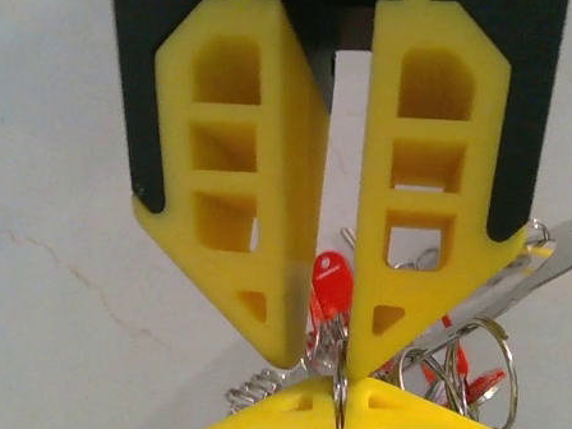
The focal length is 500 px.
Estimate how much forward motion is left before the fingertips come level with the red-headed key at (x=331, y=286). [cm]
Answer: 15.3
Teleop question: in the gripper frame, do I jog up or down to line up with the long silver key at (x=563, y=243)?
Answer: down
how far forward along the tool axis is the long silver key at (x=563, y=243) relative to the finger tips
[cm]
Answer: 14.9
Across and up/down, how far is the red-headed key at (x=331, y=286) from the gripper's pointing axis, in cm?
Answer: left: 0.4, then down: 7.6
